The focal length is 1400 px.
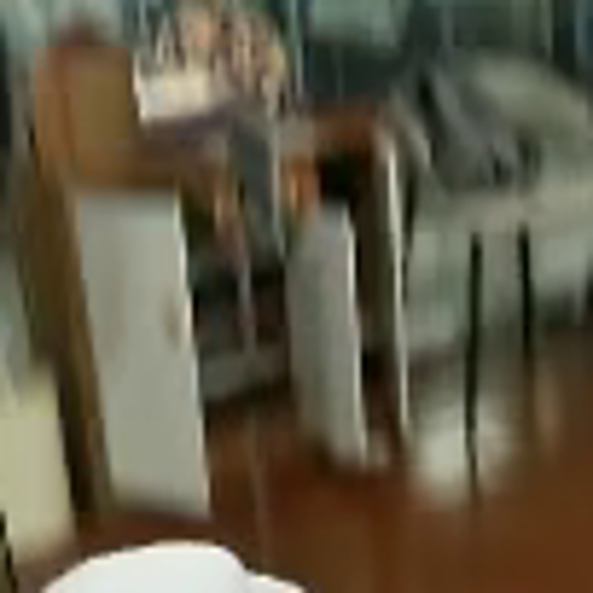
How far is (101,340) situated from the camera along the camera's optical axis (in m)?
2.67

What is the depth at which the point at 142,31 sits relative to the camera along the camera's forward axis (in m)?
2.75

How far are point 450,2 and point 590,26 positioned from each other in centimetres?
41.8

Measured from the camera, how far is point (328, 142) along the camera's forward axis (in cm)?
298.4

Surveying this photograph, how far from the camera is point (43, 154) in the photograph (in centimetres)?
259.9

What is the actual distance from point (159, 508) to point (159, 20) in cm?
95.6

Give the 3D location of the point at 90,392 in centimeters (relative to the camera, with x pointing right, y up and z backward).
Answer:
(-40.2, -18.6, -270.8)

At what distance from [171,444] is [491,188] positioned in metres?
1.05

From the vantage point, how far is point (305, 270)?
288.5 centimetres

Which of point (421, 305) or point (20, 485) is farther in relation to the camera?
point (421, 305)

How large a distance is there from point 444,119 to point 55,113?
0.99 m

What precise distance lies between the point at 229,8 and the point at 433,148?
1.968 ft

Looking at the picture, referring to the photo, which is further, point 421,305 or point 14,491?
point 421,305

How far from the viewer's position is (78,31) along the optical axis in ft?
8.71

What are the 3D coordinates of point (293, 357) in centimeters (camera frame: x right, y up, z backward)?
(-0.6, -12.9, -296.2)

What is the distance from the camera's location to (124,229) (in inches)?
101.96

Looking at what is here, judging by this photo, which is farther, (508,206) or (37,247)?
(508,206)

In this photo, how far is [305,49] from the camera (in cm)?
299.5

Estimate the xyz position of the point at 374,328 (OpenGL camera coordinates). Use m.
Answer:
(0.173, -0.072, -3.112)

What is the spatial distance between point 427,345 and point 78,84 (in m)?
1.17

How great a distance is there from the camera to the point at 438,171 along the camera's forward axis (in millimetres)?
3212
